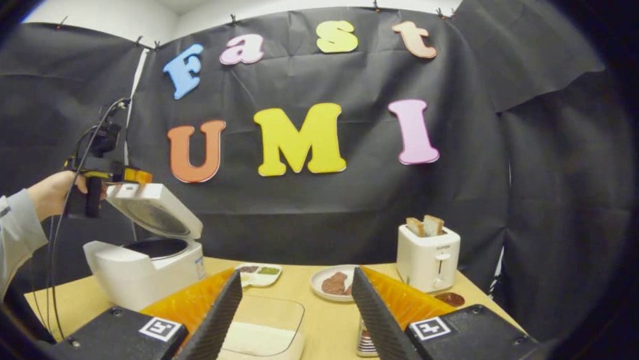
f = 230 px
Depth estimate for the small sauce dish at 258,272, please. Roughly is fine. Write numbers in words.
twenty-seven inches
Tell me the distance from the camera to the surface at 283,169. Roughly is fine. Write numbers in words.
thirty-six inches
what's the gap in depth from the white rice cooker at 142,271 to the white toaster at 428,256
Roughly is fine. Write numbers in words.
six inches
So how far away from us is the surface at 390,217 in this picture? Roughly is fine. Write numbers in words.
thirty-four inches
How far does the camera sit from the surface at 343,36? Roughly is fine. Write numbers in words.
thirty-seven inches
